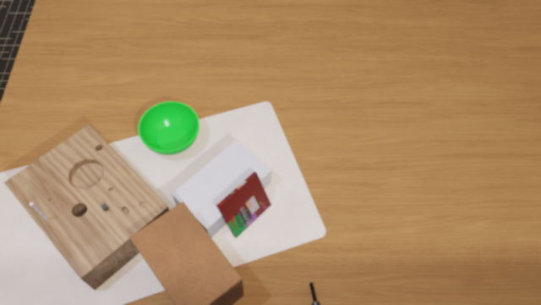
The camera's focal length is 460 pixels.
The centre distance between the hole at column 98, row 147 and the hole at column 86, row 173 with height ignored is 1.8 inches.
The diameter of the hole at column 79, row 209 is 0.8 inches.
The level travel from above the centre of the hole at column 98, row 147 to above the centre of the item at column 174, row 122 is 4.3 inches.
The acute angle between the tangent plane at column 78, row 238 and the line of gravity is 90°.
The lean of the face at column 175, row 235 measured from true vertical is 90°.
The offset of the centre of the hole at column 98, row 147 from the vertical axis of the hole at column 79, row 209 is 3.9 inches.
